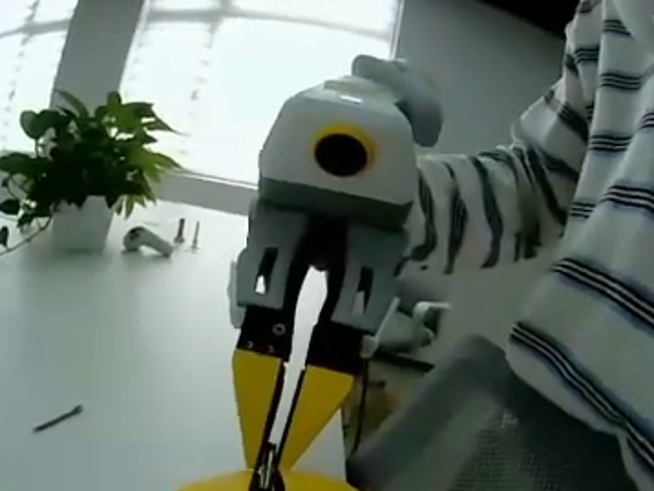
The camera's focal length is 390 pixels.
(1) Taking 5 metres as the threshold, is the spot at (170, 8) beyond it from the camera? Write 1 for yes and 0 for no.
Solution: 0
